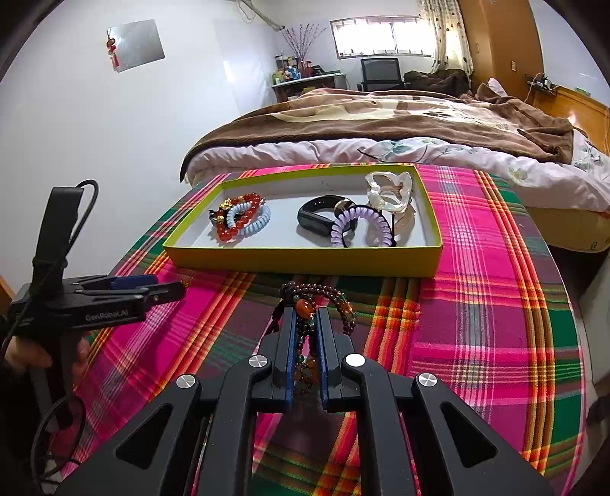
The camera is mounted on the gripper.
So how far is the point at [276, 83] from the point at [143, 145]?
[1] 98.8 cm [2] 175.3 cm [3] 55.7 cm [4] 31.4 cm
[2] 175.3 cm
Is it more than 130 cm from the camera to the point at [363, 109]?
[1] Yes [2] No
[2] No
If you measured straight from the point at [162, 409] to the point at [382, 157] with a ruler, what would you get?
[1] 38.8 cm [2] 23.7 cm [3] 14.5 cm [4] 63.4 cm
[4] 63.4 cm
